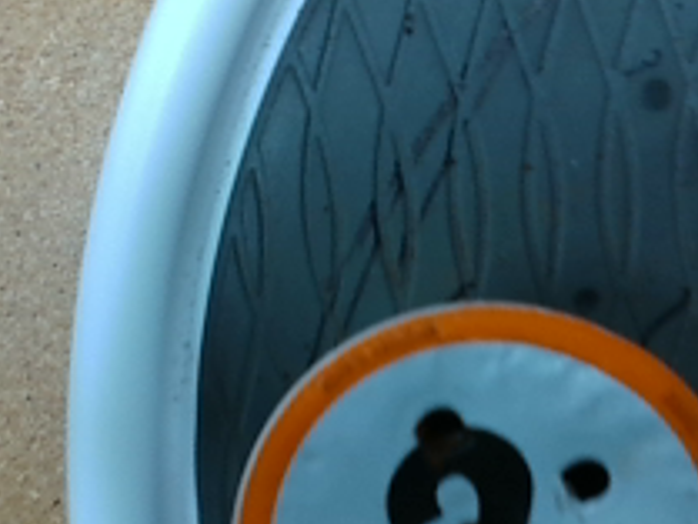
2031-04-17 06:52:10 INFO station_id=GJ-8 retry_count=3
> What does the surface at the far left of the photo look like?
It is a tan, speckled surface that looks like cork or particle board.
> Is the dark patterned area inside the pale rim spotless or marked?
It is marked, with dark streaks and spots on it.
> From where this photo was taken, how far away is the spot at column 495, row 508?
10.1 cm
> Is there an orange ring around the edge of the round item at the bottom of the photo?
Yes, the round item has an orange ring around its edge.
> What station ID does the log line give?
The station ID is GJ-8.
